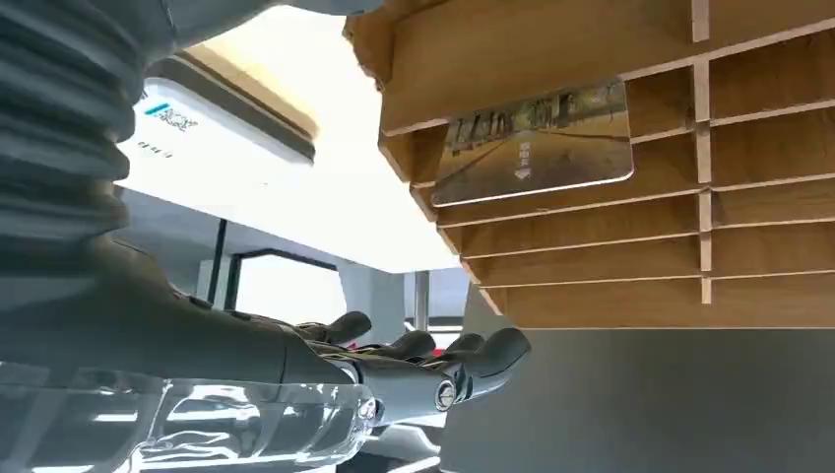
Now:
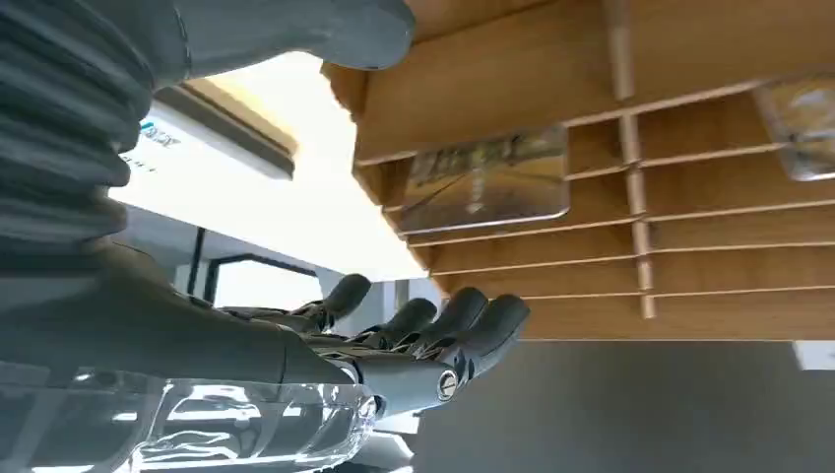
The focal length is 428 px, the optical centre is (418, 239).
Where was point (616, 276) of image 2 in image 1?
[671, 257]
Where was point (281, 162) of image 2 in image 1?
[300, 146]
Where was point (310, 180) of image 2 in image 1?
[333, 164]
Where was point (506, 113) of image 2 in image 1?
[554, 68]
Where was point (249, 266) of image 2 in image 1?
[271, 261]
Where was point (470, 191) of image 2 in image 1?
[516, 156]
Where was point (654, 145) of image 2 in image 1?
[729, 99]
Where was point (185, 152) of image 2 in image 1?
[202, 135]
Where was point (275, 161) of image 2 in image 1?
[294, 145]
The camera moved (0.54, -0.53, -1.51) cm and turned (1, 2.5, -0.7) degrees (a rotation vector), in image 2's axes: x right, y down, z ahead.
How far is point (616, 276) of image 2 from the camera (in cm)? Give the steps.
Same point in image 1: (671, 257)
Lens distortion: small
Without the rotation = (671, 257) rotated by (-1, -2.5, 0.7) degrees = (646, 267)
Disparity in x = 646 − 616 = 30 px
Pixels from centre = 646 − 418 = 228 px
Depth = (focal length × move right − pixels from centre × move ahead) ÷ disparity = (428 × 0.54 − 228 × (-1.51)) ÷ 30 = (231.12 − (-344.28)) ÷ 30 = 575.4 ÷ 30 = 19.2 cm
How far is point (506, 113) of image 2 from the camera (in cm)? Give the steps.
Same point in image 1: (554, 68)
Lens distortion: small
Without the rotation = (554, 68) rotated by (-1, -2.5, 0.7) degrees = (535, 80)
Disparity in y = 80 − 113 = -33 px
Pixels from centre = 80 − 239 = -159 px
Depth = (focal length × move down − pixels from centre × move ahead) ÷ disparity = (428 × (-0.53) − (-159) × (-1.51)) ÷ (-33) = (-226.84 − 240.09) ÷ (-33) = -466.93 ÷ (-33) = 14.1 cm
